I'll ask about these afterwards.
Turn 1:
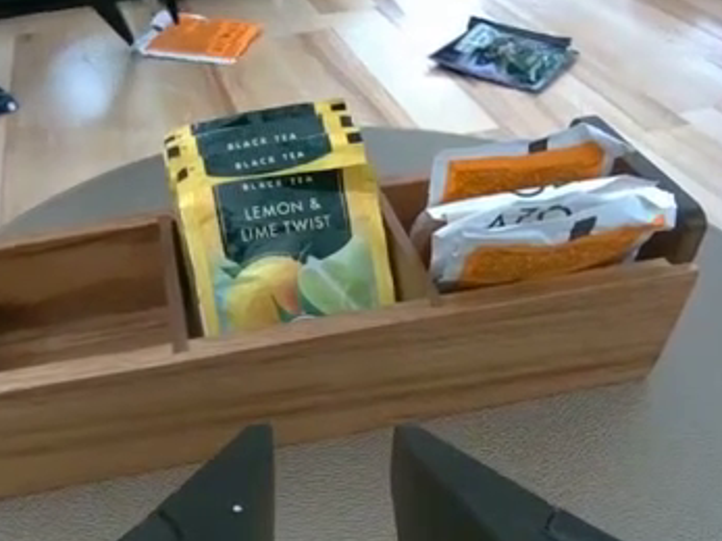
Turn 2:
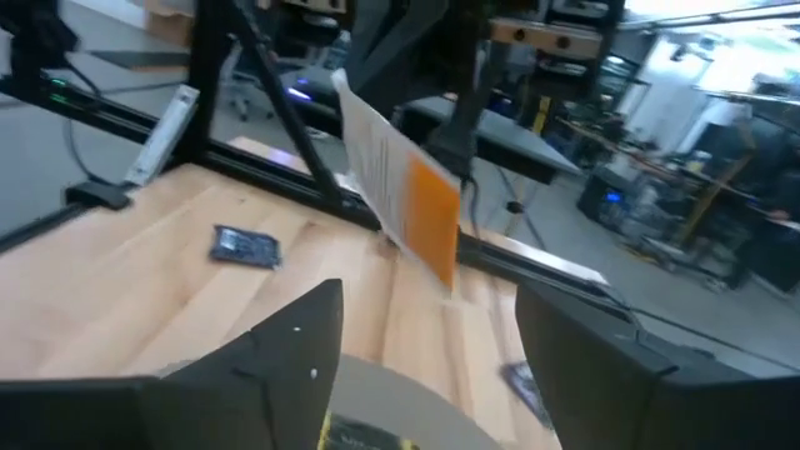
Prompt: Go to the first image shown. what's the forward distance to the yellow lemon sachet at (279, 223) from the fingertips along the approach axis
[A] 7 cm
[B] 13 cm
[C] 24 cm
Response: B

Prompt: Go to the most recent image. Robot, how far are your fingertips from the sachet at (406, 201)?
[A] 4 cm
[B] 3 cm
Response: A

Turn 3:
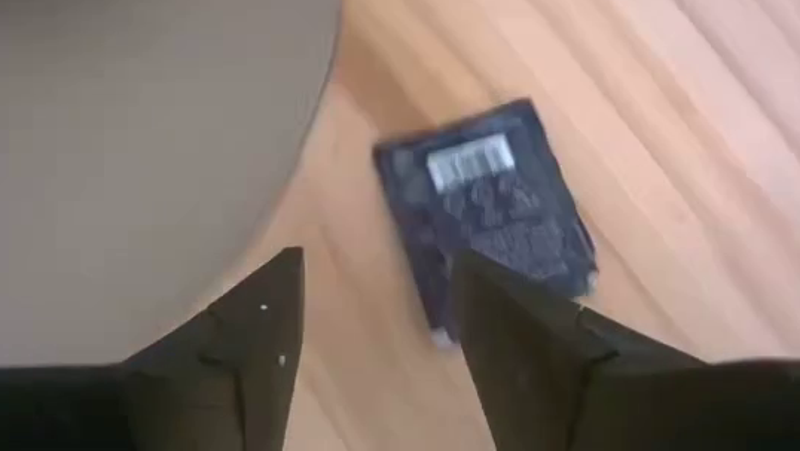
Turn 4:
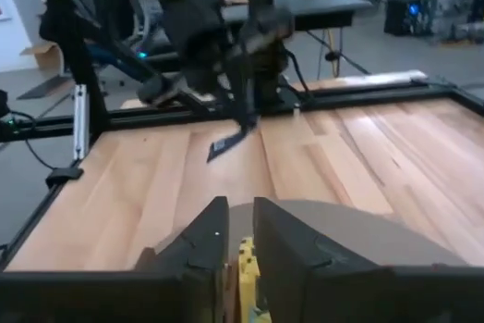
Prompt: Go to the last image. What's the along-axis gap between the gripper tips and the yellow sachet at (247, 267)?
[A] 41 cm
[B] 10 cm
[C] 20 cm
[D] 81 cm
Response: B

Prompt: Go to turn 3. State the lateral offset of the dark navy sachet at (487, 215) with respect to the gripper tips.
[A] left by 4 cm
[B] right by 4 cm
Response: B

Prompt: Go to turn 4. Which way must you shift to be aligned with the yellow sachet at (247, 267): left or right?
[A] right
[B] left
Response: A

